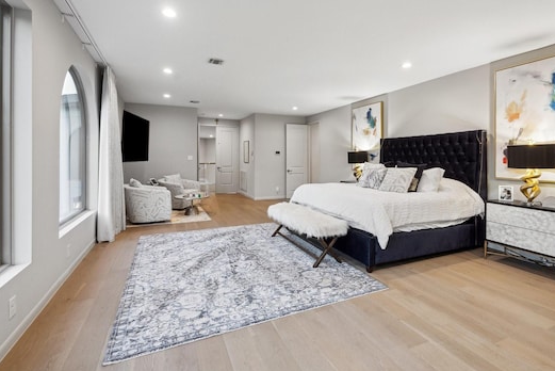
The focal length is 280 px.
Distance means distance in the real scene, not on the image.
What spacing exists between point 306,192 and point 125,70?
3.26m

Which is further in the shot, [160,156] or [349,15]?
[160,156]

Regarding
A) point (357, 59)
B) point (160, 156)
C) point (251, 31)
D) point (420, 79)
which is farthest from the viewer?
point (160, 156)

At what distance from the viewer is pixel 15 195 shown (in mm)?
2039

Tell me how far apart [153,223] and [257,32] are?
151 inches

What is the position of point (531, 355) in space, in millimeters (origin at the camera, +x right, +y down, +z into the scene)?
(1513, 1009, 1677)

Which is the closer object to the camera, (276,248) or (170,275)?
(170,275)

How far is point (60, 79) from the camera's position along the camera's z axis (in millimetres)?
2607

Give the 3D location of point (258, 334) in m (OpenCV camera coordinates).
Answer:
(-0.12, 0.98, 1.93)

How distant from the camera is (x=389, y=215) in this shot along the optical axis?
3022mm

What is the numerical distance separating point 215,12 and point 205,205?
206 inches

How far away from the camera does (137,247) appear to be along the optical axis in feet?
12.6

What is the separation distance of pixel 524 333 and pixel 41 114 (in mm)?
3816

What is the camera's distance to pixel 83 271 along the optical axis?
3048 mm

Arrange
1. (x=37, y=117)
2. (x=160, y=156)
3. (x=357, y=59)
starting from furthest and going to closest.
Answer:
1. (x=160, y=156)
2. (x=357, y=59)
3. (x=37, y=117)

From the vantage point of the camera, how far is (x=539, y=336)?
1859 millimetres

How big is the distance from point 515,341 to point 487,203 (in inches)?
77.7

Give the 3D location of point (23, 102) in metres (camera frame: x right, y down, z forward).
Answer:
(-1.77, -0.58, 2.03)

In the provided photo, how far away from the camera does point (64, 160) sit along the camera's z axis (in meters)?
3.20

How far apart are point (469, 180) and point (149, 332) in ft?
13.5

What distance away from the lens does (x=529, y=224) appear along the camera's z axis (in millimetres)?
2910

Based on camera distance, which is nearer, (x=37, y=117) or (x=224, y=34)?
(x=37, y=117)

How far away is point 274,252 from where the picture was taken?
3572 millimetres
